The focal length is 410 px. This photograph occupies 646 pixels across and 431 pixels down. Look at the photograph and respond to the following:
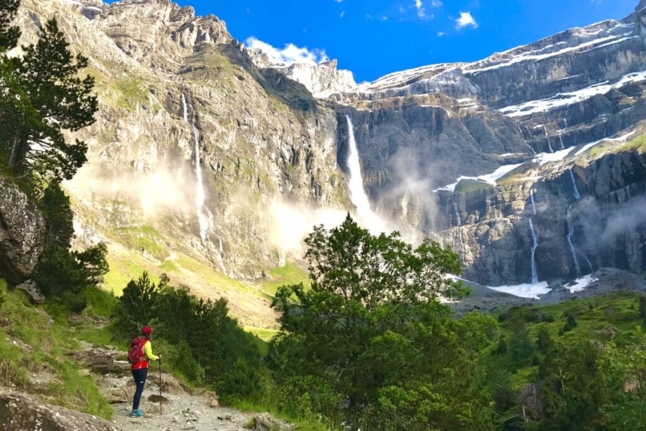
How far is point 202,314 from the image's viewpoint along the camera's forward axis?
40.4 metres

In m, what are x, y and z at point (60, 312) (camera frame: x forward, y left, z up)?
(27.77, 17.54, -6.46)

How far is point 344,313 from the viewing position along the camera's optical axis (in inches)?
884

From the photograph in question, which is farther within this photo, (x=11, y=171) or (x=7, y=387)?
(x=11, y=171)

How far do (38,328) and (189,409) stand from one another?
855 centimetres

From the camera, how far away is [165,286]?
137ft

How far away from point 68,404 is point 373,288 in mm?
16037

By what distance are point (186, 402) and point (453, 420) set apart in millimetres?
16987

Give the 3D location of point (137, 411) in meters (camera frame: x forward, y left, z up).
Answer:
(13.00, 5.80, -6.15)

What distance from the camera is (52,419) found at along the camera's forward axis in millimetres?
7984

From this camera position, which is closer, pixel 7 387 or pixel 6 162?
pixel 7 387

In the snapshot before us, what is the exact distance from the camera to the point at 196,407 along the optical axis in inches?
638

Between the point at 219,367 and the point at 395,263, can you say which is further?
the point at 219,367

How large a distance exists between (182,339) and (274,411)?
66.1ft

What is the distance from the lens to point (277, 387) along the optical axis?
62.2 feet

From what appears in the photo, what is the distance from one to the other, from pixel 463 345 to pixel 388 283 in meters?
9.05

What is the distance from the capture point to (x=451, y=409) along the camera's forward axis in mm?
24828

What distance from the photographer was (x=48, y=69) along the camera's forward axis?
90.2 ft

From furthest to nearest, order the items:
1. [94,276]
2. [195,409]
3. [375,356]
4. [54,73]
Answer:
[94,276] → [54,73] → [375,356] → [195,409]

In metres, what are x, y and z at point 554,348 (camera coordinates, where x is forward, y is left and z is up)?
(52.12, -29.04, -16.64)

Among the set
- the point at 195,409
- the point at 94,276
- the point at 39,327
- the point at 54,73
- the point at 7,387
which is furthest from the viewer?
the point at 94,276

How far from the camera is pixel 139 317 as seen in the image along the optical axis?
95.9ft

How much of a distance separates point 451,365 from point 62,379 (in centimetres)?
2172
